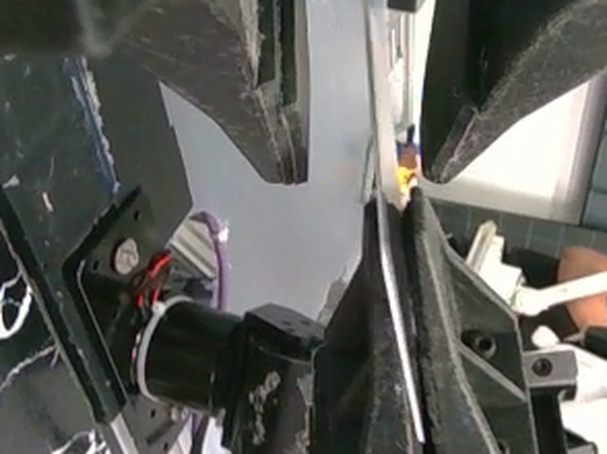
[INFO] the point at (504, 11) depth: 78 mm
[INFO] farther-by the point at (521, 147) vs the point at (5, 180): 2367 mm
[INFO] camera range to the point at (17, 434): 401 mm
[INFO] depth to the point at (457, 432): 177 mm
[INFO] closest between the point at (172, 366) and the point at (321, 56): The point at (172, 366)
